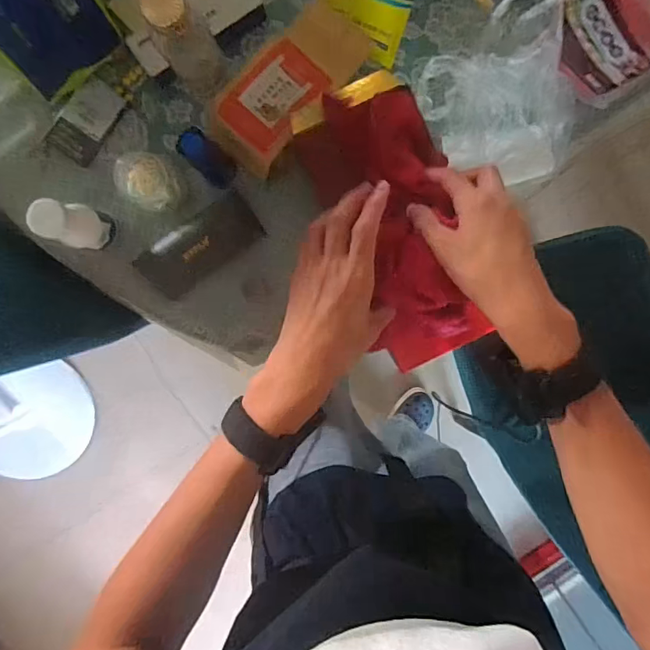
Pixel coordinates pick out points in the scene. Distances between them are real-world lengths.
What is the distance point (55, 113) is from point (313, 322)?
0.449 meters

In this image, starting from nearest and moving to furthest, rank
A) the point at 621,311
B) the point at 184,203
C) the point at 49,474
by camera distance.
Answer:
the point at 184,203
the point at 621,311
the point at 49,474

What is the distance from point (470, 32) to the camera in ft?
1.808

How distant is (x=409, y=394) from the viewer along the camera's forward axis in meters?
1.394

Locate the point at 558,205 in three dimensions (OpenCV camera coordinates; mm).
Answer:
(631, -323, 1190)

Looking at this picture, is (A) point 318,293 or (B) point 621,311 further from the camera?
(B) point 621,311

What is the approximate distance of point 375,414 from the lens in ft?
4.920

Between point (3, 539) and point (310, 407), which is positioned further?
point (3, 539)

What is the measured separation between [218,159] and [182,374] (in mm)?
996

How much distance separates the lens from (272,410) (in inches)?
14.16

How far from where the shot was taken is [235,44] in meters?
0.561

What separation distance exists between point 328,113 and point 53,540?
1538 mm

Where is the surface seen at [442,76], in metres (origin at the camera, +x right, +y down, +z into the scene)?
(0.138, -0.292, 0.514)

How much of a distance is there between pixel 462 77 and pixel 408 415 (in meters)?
1.049

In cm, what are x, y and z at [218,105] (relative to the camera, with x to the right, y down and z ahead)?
(-12.3, -25.4, 52.4)

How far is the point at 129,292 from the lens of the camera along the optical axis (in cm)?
61.7

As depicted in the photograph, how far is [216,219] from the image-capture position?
57.8cm

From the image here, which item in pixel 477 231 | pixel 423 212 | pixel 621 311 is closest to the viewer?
pixel 477 231

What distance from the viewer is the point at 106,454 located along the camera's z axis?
4.860ft

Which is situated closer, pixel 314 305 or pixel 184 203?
pixel 314 305

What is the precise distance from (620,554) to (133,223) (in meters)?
0.592

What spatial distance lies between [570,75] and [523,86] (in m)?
0.057

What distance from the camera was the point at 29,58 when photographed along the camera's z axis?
0.474 metres
